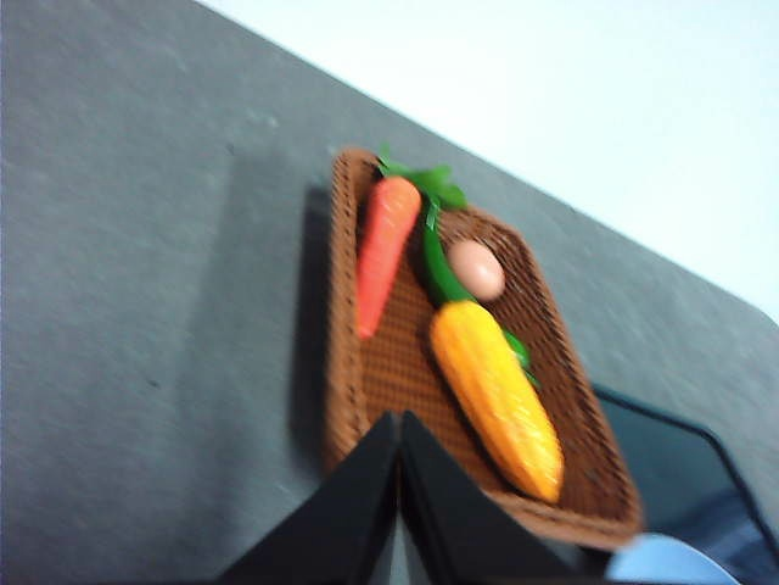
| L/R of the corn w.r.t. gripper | right |
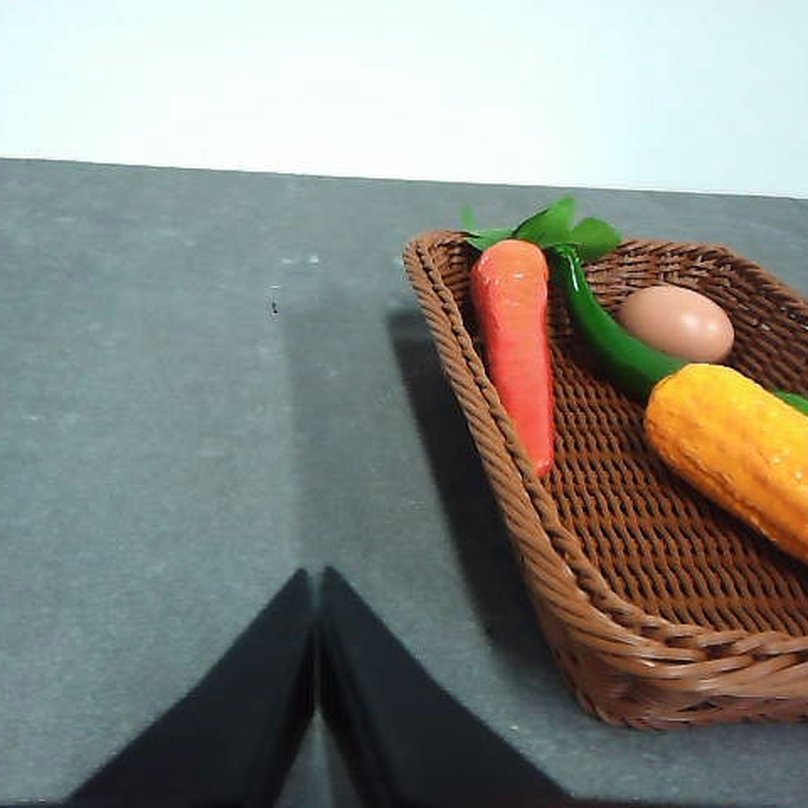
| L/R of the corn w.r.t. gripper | right |
